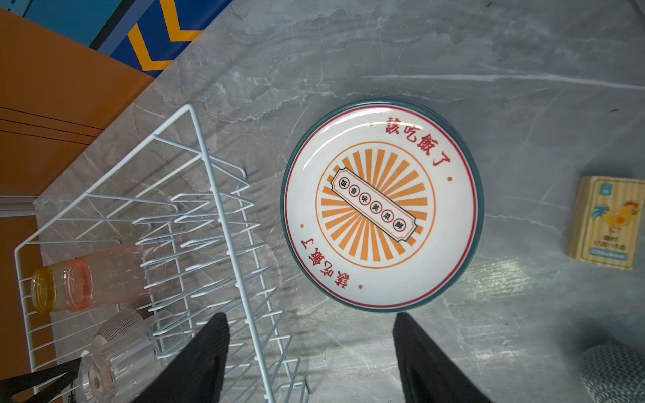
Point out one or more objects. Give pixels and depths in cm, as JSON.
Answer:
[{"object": "printed plate", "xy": [382, 204], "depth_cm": 21.3}]

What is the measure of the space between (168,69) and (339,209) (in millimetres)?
386

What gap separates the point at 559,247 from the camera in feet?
0.599

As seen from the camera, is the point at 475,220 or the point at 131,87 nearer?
the point at 475,220

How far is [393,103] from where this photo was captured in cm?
19.5

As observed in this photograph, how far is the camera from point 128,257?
0.317 meters

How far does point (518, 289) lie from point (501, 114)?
5.63 inches

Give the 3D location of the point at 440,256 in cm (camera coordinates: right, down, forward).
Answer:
(10.4, 4.8, 18.8)

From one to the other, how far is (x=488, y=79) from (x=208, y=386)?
279 millimetres

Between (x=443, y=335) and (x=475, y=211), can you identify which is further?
(x=443, y=335)

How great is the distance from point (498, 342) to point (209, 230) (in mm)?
363

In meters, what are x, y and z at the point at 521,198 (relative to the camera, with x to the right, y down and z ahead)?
(0.176, 0.003, 0.193)

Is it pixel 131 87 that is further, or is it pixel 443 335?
pixel 131 87

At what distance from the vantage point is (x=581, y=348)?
0.177 m

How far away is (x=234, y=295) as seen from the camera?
32.8 cm

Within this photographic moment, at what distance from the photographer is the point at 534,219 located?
189 millimetres

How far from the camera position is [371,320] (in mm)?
246

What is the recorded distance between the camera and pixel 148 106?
0.413m
